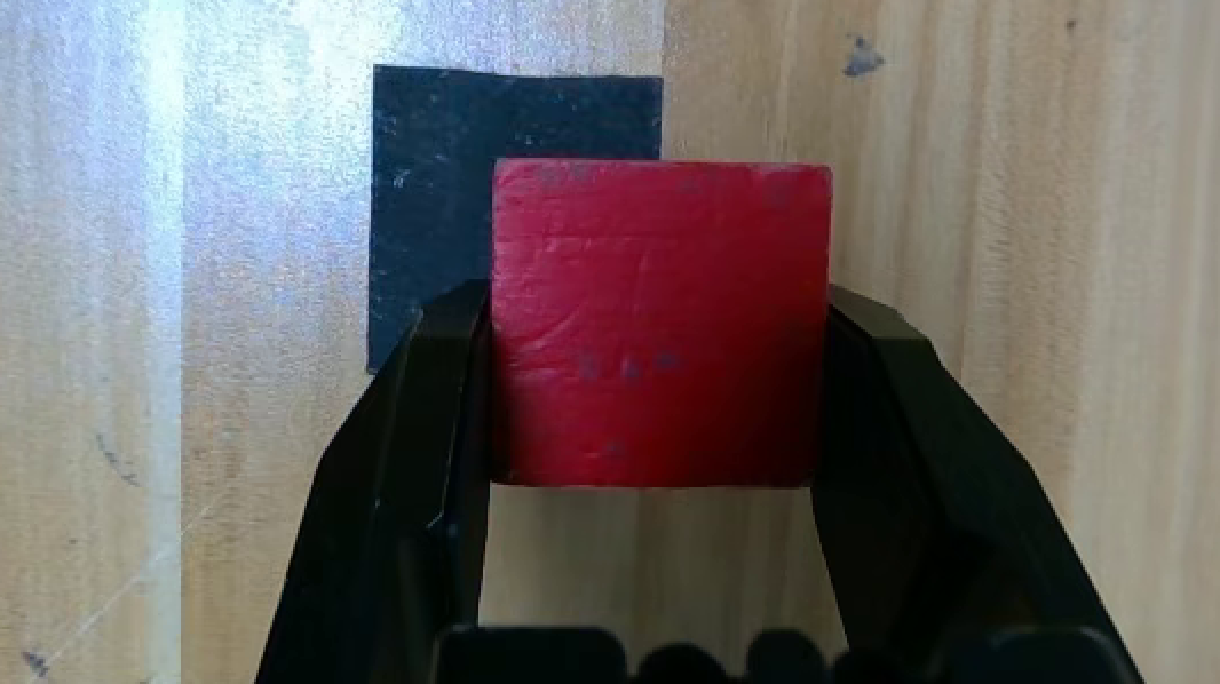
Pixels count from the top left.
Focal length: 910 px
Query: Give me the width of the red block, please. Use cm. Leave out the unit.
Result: 4.3
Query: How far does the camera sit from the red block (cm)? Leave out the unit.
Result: 11.6
